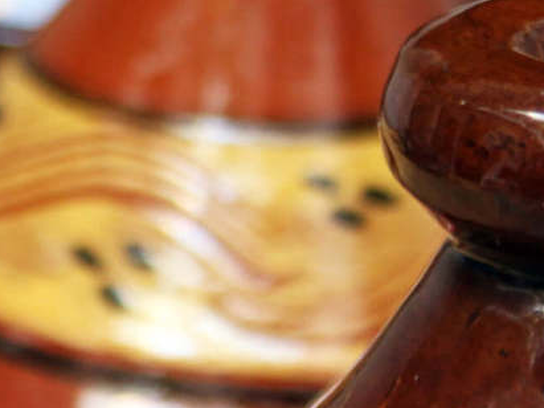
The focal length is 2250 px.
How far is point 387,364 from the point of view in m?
0.33

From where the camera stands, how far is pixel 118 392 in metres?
0.52

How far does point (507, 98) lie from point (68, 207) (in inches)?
10.4

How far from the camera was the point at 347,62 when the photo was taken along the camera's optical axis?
544 millimetres

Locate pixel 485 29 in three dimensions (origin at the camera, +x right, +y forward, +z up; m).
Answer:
(0.03, 0.31, 0.02)

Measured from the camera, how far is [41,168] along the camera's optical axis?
0.55 metres

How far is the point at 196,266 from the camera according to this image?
1.75ft

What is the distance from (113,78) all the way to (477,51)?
0.25 metres

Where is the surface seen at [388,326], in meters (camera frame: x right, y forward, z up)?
(0.02, 0.34, -0.02)

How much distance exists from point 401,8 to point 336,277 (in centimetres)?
7

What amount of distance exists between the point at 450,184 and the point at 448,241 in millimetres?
30

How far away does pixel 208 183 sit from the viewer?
54cm

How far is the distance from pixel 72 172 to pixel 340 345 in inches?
3.1

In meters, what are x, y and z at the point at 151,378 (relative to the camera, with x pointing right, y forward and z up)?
(-0.03, 0.52, -0.04)

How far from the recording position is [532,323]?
1.04 ft

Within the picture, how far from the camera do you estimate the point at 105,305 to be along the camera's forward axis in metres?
0.53

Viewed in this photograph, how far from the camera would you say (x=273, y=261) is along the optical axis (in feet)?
1.75
